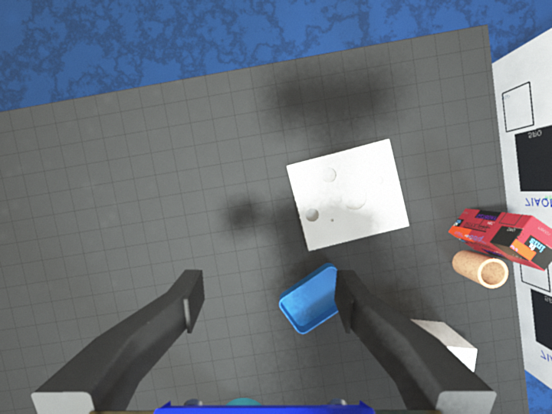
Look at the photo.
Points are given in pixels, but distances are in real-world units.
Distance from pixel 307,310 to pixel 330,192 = 20 centimeters
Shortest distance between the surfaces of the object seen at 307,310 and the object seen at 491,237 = 18 centimeters
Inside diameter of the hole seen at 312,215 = 2 centimeters
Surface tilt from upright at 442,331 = 0 deg
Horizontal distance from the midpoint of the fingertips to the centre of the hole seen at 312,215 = 6 centimeters
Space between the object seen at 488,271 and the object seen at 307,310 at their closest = 17 centimeters
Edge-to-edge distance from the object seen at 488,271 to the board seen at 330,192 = 9 centimeters
